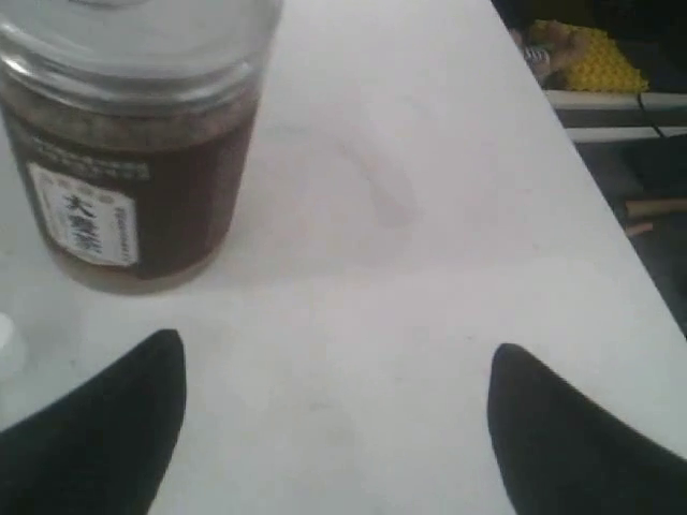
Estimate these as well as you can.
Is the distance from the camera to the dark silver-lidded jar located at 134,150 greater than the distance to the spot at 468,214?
no
